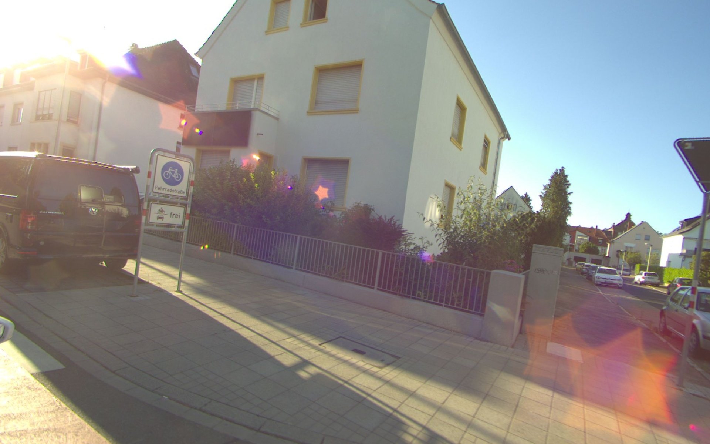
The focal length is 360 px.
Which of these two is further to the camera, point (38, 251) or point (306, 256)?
point (306, 256)

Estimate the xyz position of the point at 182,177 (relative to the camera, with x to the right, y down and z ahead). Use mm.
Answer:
(-2857, -851, 5974)

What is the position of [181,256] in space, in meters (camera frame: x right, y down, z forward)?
(-4.83, 0.66, 10.05)

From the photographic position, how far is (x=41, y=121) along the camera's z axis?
21.0 metres

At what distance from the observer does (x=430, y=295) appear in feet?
22.3

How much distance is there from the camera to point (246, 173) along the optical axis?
9989mm

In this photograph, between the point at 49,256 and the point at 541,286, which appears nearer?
the point at 49,256

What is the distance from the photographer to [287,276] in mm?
8144

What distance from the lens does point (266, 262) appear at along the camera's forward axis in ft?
28.6

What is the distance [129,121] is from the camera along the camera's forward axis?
21426 millimetres

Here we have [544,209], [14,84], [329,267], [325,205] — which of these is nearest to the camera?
[329,267]

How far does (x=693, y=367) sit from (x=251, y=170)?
1027cm

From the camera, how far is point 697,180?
535 cm

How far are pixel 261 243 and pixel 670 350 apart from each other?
941cm

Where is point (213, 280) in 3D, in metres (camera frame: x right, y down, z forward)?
(-2.96, 0.97, 7.58)

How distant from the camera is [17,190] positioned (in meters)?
5.60

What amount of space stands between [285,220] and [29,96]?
27357 millimetres

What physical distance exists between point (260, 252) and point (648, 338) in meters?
9.63

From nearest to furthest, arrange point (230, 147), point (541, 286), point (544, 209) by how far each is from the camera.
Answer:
point (541, 286) < point (230, 147) < point (544, 209)

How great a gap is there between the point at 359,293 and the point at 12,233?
5.66 m

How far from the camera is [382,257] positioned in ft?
23.7

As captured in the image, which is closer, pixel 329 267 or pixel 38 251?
pixel 38 251

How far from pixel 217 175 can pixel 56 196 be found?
15.6 feet
